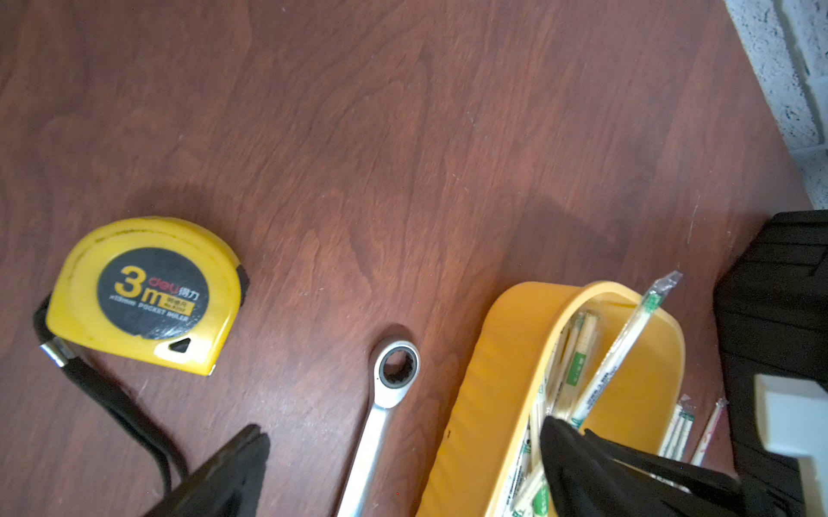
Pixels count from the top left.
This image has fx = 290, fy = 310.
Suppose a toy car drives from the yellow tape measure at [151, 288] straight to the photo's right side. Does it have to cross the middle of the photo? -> yes
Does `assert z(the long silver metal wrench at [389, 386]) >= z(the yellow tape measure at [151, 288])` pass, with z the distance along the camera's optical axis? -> yes
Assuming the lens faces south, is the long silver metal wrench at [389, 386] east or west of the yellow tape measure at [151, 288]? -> west
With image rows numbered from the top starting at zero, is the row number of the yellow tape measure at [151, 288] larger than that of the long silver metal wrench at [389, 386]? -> no
